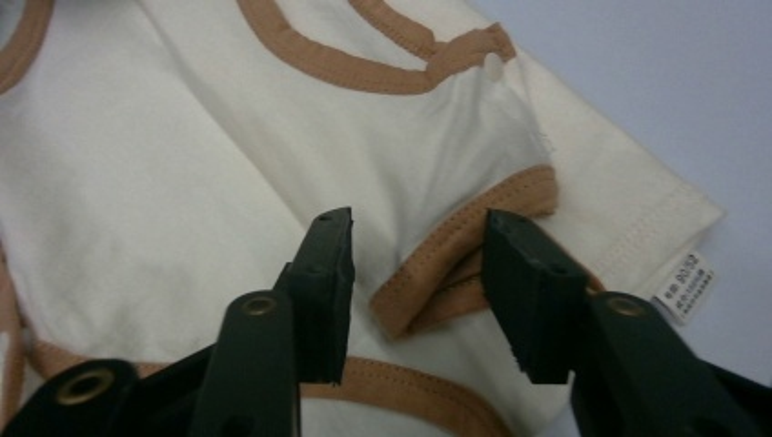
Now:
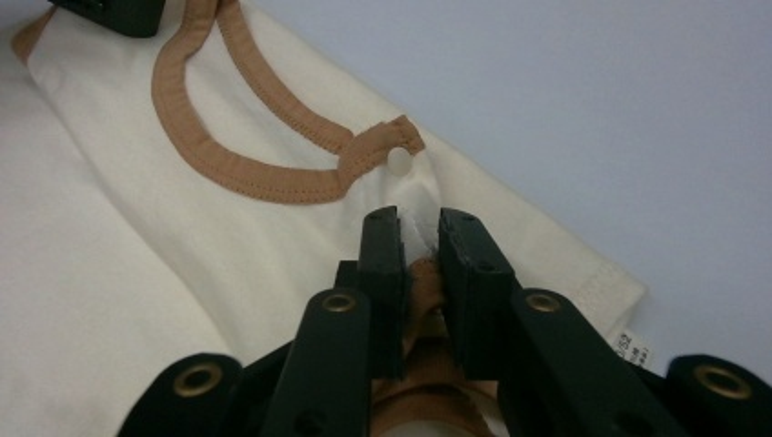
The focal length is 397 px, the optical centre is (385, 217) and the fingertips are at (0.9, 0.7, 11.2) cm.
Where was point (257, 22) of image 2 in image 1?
out of view
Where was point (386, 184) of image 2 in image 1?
[482, 85]
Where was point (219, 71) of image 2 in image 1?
out of view
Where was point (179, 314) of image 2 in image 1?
[255, 197]
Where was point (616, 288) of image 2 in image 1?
[692, 208]
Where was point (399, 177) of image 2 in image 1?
[493, 81]
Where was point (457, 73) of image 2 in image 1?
out of view
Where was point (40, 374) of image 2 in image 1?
[134, 238]
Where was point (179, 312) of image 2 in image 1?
[255, 195]
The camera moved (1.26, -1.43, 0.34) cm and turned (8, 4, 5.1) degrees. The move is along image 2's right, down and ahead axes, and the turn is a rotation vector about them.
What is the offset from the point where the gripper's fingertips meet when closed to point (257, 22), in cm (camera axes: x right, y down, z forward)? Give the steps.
In image 1: out of view, so can't triangulate
Estimated depth ~ 18.6 cm
Right of the camera = (x - centre x) * depth / focal length = (257 - 385) * 18.6 / 397 = -6.0 cm
Down from the camera = (y - centre y) * depth / focal length = (22 - 217) * 18.6 / 397 = -9.1 cm
Offset = (right, down, depth) - fingertips = (-6.0, -9.1, 18.6) - (0.9, 0.7, 11.2) = (-6.9, -9.8, 7.4) cm
If I closed now, would that point be between the fingertips? no
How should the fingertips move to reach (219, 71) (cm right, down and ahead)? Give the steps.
In image 1: out of view, so can't triangulate
Estimated depth ~ 17.2 cm
Right of the camera = (x - centre x) * depth / focal length = (219 - 385) * 17.2 / 397 = -7.2 cm
Down from the camera = (y - centre y) * depth / focal length = (71 - 217) * 17.2 / 397 = -6.3 cm
Offset = (right, down, depth) - fingertips = (-7.2, -6.3, 17.2) - (0.9, 0.7, 11.2) = (-8.1, -7.0, 6.0) cm
If I closed now, would that point be between the fingertips? no
